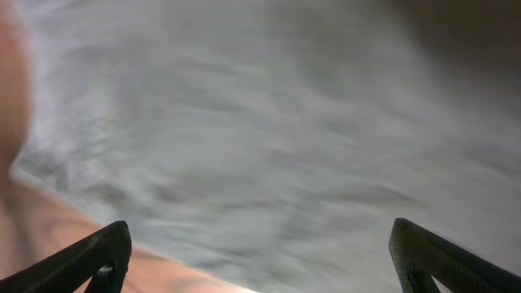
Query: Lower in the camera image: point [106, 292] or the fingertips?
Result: Point [106, 292].
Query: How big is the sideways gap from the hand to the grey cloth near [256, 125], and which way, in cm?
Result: 0.3 centimeters left.
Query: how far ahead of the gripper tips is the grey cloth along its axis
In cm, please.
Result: 13.8 centimeters.
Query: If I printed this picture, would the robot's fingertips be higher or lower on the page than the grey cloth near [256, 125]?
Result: Lower.
